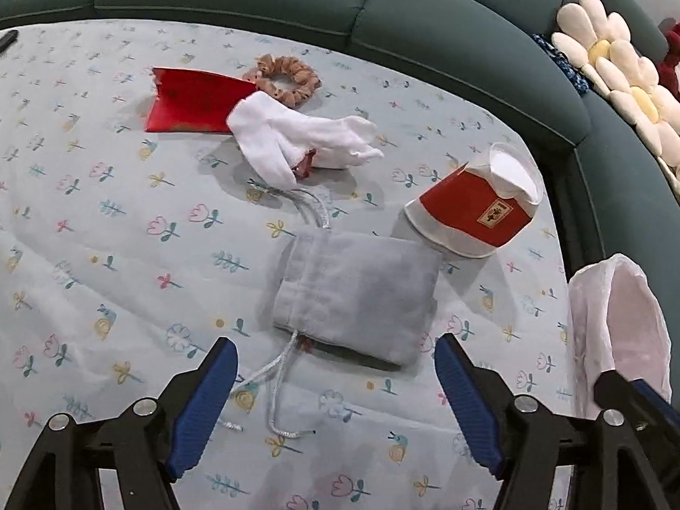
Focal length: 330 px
Q: What's the grey drawstring pouch at (360,292)'s width?
A: 3.8 inches.
Q: I'm wondering how far the red envelope at (193,101) is from the white cloth at (274,135).
A: 3.5 inches.
Q: Please determine how far apart the grey drawstring pouch at (360,292) and the brown scrunchie at (268,67) are.
A: 9.2 inches.
Q: So which is further, the red envelope at (193,101) or the brown scrunchie at (268,67)?
A: The brown scrunchie.
